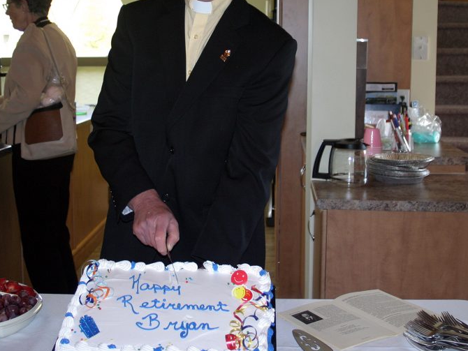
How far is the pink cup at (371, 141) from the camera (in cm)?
303.1
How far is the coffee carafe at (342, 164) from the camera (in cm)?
243.8
